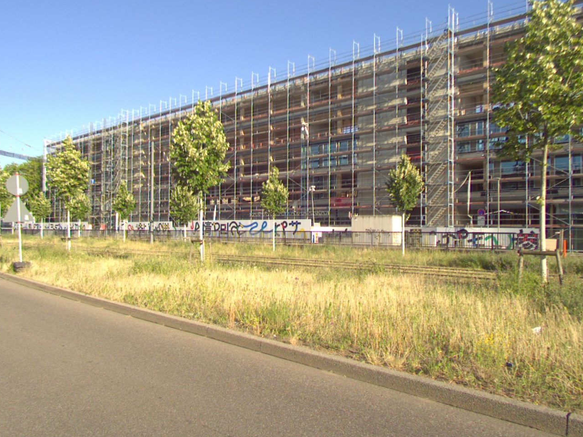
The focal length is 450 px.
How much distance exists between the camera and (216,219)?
65.6 meters

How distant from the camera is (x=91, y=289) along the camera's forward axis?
918 centimetres

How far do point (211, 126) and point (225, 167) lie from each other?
1450 mm

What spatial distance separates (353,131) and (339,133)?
192 cm

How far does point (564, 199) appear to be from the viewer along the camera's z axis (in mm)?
39971

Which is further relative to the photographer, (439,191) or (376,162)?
(376,162)

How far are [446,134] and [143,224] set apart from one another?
158 feet

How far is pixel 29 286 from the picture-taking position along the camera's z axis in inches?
413

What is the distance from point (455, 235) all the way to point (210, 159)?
103ft

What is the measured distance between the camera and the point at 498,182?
38.1 metres

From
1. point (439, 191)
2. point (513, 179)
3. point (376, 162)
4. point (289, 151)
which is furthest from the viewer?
point (289, 151)

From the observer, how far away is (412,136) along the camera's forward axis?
168ft

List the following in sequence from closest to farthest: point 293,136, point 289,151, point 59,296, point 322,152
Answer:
point 59,296 → point 322,152 → point 289,151 → point 293,136

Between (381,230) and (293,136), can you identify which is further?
(293,136)

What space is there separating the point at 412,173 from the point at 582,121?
60.7 feet

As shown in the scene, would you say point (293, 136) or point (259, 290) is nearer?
point (259, 290)

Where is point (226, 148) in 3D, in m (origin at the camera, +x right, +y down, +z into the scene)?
(-2.18, -2.30, 15.11)

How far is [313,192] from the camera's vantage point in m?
49.8

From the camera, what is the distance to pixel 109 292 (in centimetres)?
889

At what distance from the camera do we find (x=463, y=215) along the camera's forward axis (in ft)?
153

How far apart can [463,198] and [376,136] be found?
11606 mm

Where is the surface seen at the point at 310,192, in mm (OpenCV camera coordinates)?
(2069, -2794, 49747)

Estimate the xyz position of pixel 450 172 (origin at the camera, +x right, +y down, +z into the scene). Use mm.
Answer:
(15543, -4383, 45682)
